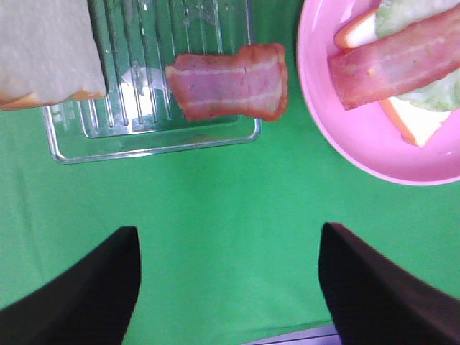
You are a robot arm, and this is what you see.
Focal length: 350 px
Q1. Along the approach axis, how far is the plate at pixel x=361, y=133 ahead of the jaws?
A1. roughly 17 cm

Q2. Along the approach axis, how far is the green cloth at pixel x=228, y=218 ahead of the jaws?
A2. roughly 16 cm

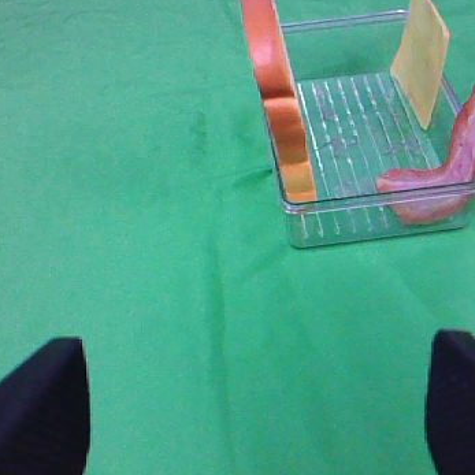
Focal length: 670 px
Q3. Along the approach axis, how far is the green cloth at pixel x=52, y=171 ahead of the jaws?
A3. roughly 38 cm

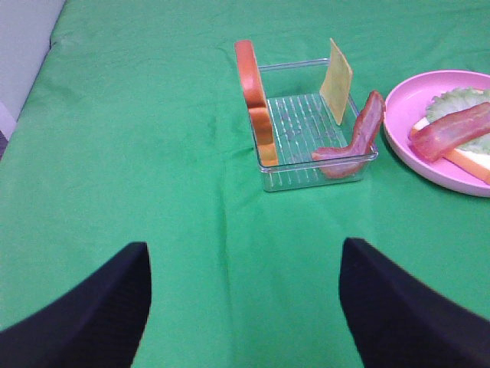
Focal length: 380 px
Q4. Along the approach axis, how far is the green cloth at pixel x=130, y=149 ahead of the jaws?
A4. roughly 38 cm

